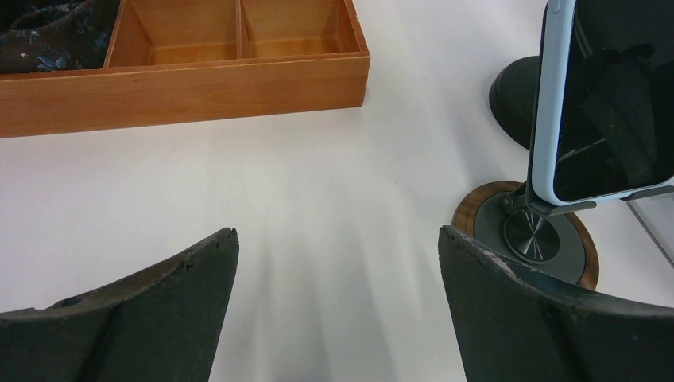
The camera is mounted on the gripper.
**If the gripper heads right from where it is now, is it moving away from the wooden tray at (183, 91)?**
yes

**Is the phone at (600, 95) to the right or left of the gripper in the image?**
right

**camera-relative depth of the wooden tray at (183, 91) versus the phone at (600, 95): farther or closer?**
farther

